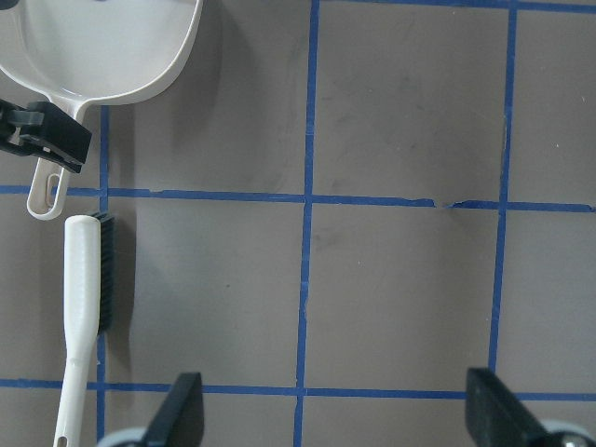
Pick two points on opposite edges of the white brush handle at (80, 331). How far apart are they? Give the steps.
Real span ≈ 3.3 cm
Opposite edges: (64, 331), (96, 332)
Span in the image = √((96 - 64)² + (332 - 331)²) = 32 px
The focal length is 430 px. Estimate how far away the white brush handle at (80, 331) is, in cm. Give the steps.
Distance = focal length × real span / span in the image = 430 × 3.3 / 32 = 44.3 cm
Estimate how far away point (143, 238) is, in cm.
51.6
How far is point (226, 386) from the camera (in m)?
0.528
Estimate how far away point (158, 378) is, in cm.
52.6
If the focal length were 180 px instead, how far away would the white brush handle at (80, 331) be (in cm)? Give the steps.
Distance = focal length × real span / span in the image = 180 × 3.3 / 32 = 18.6 cm
